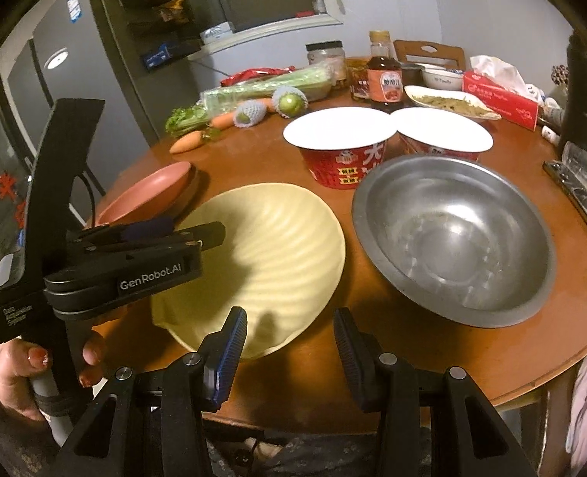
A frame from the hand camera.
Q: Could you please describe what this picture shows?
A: A hand-held gripper is over a wooden table set with several bowls, along with vegetables, a dark bottle and a red tissue box.
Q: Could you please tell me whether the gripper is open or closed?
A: It is open.
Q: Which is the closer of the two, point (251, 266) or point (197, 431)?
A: That would be point (197, 431).
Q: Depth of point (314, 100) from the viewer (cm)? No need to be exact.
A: Depth: 45 centimeters.
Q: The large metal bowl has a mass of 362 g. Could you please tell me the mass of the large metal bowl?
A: The large metal bowl has a mass of 362 g.
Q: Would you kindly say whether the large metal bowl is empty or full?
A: Empty.
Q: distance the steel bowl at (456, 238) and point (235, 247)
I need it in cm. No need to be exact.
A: That's roughly 18 centimeters.
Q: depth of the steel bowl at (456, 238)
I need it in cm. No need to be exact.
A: Estimated at 15 centimeters.
